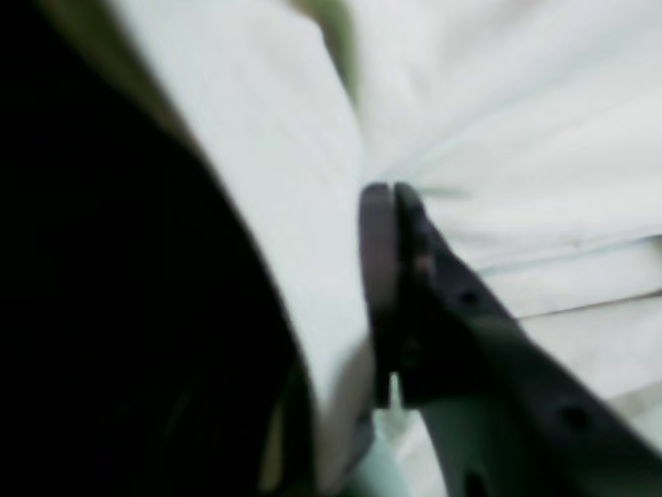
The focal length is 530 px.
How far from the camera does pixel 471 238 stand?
15.1 cm

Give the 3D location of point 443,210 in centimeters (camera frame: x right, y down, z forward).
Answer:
(3.2, -1.1, 14.8)

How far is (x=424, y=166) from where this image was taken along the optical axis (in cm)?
14.3

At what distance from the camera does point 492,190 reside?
0.495 feet

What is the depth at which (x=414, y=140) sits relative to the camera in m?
0.140

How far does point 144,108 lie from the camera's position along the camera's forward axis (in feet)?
0.467

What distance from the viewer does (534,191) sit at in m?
0.156

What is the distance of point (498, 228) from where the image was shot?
0.154 meters

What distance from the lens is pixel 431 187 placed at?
145 mm

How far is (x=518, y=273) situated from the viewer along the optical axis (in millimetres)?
160
